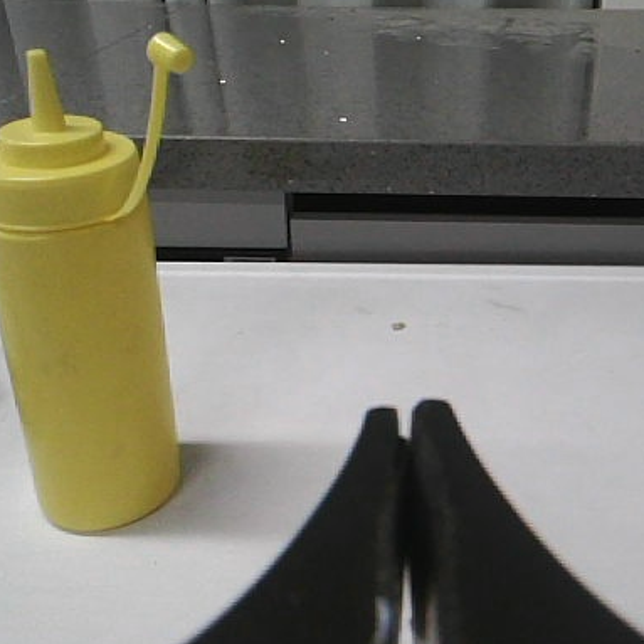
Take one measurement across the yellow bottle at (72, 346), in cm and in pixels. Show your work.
Physical span ≈ 17.6 cm
Opposite edges: (67, 528), (80, 116)
Span in pixels = √((80 − 67)² + (528 − 116)²) = 412 px
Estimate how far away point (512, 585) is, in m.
0.07
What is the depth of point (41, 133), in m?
0.31
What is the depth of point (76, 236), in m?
0.31
